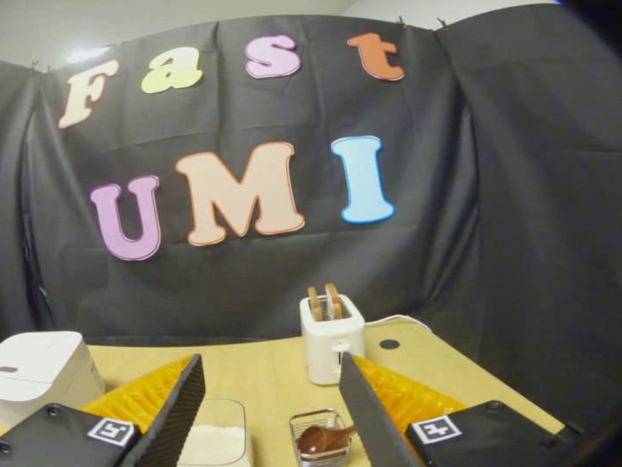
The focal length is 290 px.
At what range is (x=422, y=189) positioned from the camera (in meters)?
0.87

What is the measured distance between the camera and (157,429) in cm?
6.0

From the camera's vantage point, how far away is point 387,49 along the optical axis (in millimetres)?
908

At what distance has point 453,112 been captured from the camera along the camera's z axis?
0.89 metres

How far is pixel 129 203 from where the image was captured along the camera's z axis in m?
0.73

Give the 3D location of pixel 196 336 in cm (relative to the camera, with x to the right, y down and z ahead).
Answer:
(-36.9, 38.4, 80.6)

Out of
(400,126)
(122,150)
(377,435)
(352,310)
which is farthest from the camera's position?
(400,126)

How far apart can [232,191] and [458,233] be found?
770mm

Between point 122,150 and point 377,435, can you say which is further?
point 122,150

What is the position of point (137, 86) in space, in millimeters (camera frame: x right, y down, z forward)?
(-582, -608, 713)

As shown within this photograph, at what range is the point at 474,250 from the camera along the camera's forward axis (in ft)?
2.95

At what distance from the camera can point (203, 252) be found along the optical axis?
0.80 meters

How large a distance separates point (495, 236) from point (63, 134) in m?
1.61

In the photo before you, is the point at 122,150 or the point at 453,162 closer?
the point at 122,150

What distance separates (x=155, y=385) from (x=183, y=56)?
1151 millimetres

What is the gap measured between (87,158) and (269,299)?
0.83 meters

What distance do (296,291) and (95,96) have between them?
1077mm

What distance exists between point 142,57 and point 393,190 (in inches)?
43.05

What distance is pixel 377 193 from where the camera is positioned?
870mm

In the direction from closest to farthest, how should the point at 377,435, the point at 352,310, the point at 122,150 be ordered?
the point at 377,435 → the point at 352,310 → the point at 122,150

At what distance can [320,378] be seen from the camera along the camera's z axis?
0.53 meters

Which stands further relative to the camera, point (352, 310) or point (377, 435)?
point (352, 310)

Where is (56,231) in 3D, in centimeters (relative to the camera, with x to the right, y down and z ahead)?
(-88.7, -2.3, 67.4)
